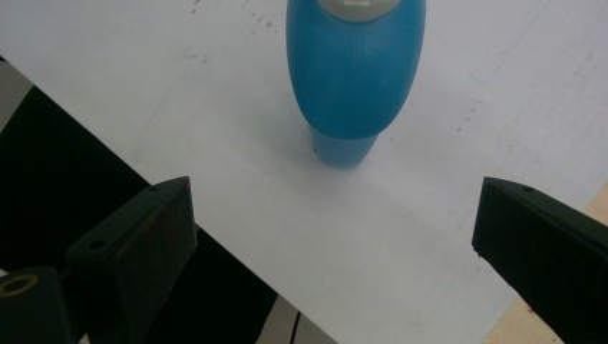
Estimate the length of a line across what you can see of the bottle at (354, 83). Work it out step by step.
Actual size ≈ 4.8 cm
Opposite edges: (291, 83), (412, 83)
Apparent size = 412 − 291 = 121 px
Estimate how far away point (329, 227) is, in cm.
27.1
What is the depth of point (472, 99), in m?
0.27
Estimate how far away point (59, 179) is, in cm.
38.7
